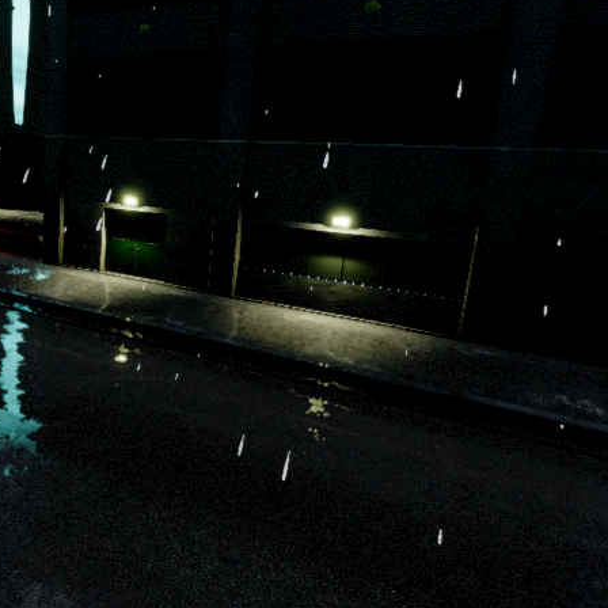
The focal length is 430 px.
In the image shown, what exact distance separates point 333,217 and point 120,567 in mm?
11179

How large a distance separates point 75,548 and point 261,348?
5.41m

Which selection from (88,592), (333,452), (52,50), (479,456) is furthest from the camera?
(52,50)

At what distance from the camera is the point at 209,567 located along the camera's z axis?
3530 millimetres

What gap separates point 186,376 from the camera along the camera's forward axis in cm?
742

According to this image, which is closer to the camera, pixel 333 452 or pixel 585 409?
pixel 333 452

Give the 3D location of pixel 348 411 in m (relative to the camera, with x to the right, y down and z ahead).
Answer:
(0.65, 1.67, 6.94)

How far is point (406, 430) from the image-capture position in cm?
658

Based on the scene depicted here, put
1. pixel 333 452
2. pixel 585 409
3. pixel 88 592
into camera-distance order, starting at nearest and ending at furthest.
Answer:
pixel 88 592 → pixel 333 452 → pixel 585 409

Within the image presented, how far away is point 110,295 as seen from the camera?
43.9 feet

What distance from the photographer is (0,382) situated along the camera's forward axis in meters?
6.16

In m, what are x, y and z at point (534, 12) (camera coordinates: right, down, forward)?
(5.52, -7.09, 10.86)

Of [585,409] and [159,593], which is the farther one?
[585,409]

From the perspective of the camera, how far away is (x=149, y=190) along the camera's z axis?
1517cm

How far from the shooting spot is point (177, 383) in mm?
7071

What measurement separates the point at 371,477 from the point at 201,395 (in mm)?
2873

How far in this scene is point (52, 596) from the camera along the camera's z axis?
119 inches

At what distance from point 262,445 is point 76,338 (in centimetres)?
528

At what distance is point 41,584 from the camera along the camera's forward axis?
10.2 feet

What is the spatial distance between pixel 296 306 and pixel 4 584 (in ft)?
37.1

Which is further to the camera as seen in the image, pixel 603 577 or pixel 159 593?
pixel 603 577

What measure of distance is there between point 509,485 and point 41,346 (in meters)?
7.88

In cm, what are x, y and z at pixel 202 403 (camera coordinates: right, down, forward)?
(-154, 149, 646)
